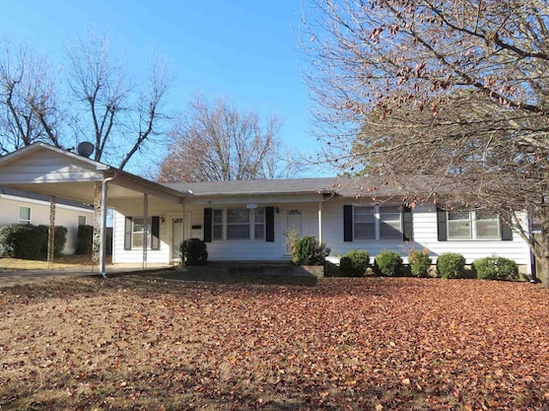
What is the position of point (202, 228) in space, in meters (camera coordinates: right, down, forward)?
(-2.82, 0.89, 17.32)

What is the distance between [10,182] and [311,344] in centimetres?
992

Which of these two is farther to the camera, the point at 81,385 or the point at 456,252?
the point at 456,252

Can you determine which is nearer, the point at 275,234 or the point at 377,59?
the point at 377,59

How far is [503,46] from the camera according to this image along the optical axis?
179 inches

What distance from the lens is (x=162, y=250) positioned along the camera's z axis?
17.7 metres

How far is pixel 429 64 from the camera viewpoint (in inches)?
214

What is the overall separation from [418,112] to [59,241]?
21.1 meters

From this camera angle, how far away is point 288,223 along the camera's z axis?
1668 centimetres

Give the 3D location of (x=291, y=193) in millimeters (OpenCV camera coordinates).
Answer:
(572, -401, 15368)

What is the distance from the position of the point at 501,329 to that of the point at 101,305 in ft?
21.9

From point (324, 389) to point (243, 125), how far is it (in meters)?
27.5

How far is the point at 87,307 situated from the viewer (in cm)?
765

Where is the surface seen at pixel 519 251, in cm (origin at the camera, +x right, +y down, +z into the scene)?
(808, 154, 1485)

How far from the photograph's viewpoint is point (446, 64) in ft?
15.1

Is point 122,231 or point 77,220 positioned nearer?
point 122,231

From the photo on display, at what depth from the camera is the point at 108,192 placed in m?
15.1

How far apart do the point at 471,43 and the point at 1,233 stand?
20.3 metres

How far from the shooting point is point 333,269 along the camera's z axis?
50.6 ft

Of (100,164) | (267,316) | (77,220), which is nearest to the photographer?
(267,316)

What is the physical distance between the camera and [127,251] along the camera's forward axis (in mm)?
17887

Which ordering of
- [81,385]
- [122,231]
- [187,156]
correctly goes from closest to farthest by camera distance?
[81,385] → [122,231] → [187,156]

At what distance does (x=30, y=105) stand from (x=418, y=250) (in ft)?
78.4
